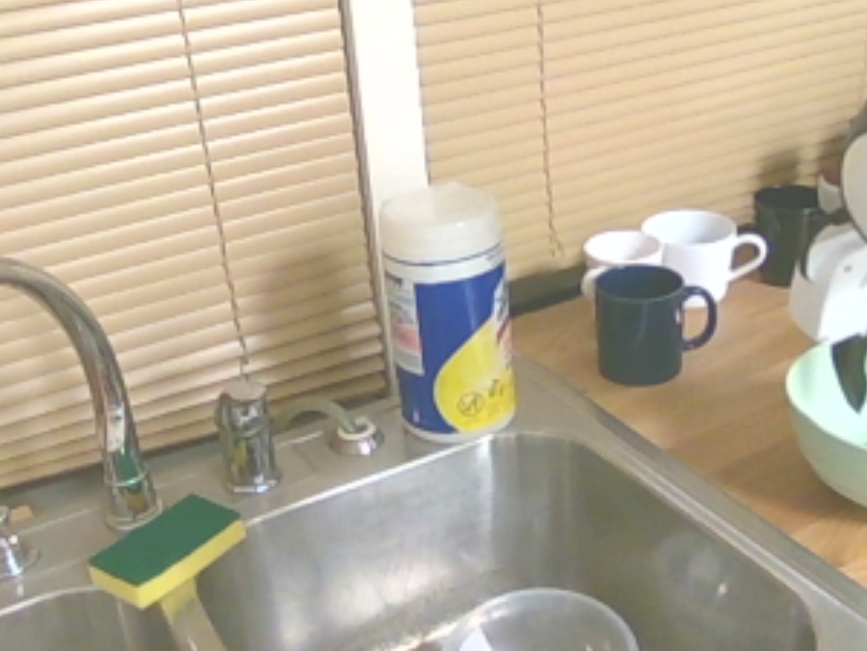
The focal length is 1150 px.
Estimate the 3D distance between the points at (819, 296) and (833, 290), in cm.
1.0
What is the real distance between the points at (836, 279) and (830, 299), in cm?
1.5
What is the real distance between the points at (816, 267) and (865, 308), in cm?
5.0
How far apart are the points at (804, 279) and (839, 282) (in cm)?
2.5
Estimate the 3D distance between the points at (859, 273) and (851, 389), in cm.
12.7
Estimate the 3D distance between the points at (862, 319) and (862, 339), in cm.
3.0
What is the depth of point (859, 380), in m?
0.80
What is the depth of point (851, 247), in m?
0.71
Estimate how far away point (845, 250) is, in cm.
70.7
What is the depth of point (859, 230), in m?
0.72
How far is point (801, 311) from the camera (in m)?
0.74
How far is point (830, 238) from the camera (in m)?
0.71
